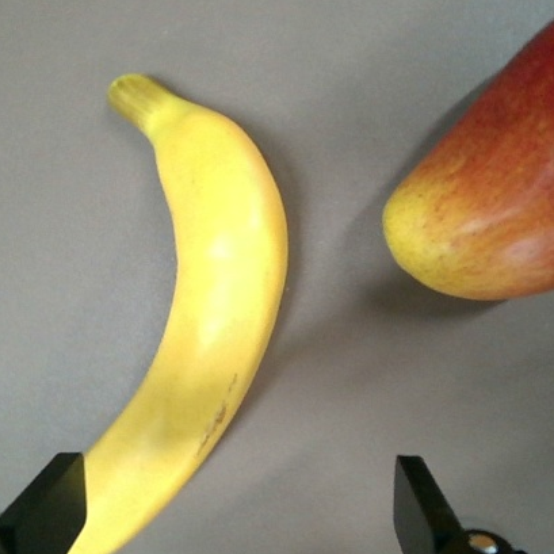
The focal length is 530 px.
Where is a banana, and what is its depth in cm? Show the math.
Location: (221, 191)
Opposite edges: (167, 502), (204, 107)
Size in the image = √((204 - 167)² + (502 - 107)²) = 397 px
Real size ≈ 14.2 cm
Distance from the camera = focal length × real size / size in the image = 530 × 14.2 / 397 = 19.0 cm
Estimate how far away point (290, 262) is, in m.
0.20
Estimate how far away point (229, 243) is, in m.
0.17
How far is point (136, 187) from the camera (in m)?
0.21
